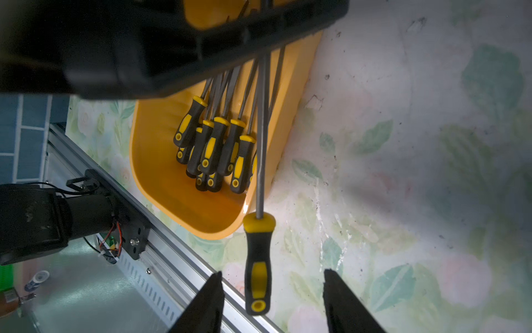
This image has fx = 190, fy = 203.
* **the shallow yellow-orange plastic storage box at [209, 213] forward separation from fingertips along the gripper's pointing direction:** 9.9 cm.
* **the shallow yellow-orange plastic storage box at [209, 213] side relative to gripper (left/right):** Left.
